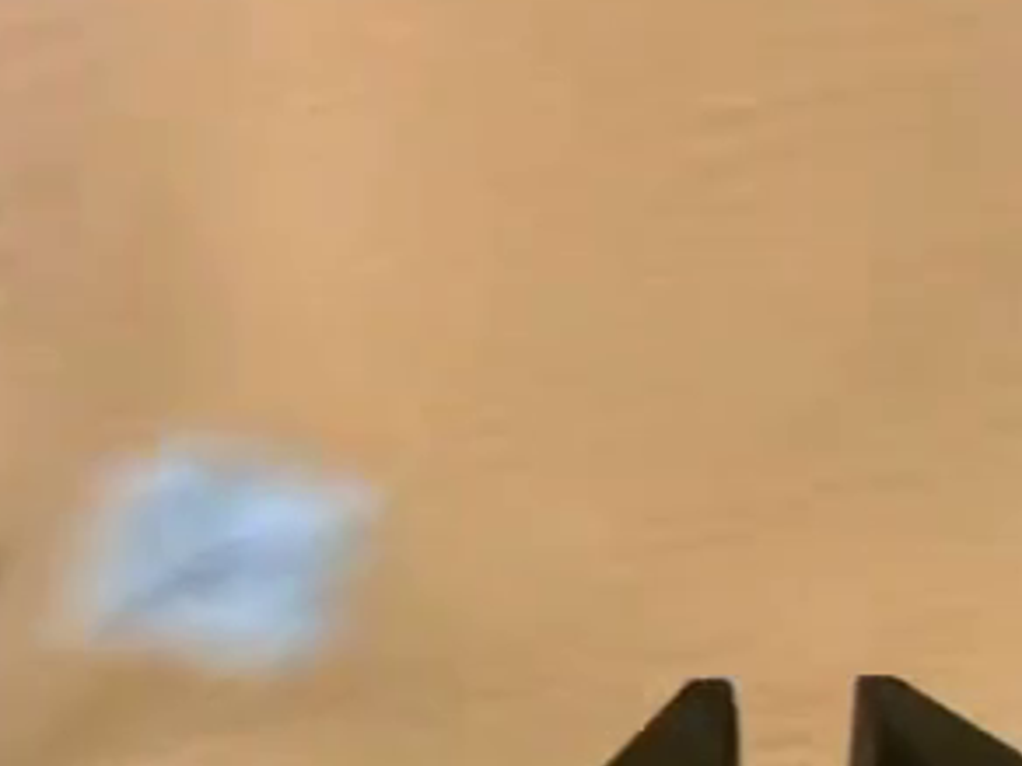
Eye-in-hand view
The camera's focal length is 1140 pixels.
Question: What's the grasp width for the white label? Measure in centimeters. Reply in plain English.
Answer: About 4.4 cm across.

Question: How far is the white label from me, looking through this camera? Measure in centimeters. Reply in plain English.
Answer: 18.5 cm or so.

